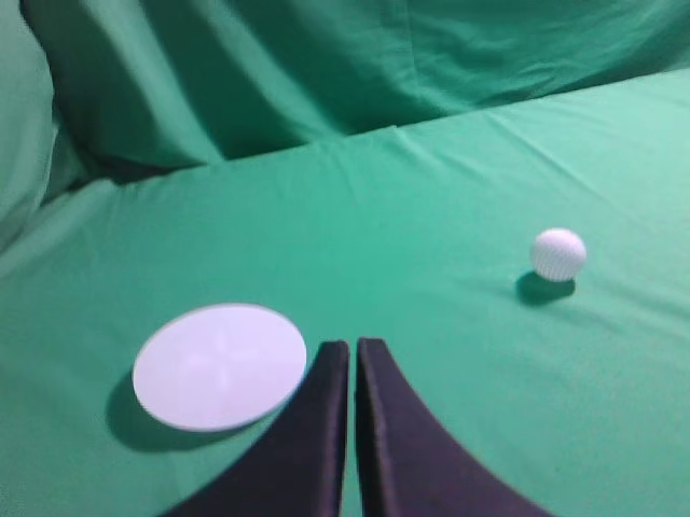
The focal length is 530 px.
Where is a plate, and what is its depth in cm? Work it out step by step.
Position in the image: (220, 365)
Endpoints: (133, 384), (305, 350)
Apparent size = √((305 − 133)² + (384 − 350)²) = 175 px
True size ≈ 11.7 cm
Distance = focal length × true size ÷ apparent size = 530 × 11.7 ÷ 175 = 35.4 cm
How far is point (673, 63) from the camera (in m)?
0.809
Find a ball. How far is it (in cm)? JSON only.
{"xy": [560, 254], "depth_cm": 39.3}
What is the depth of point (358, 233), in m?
0.517
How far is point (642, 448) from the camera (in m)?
0.287
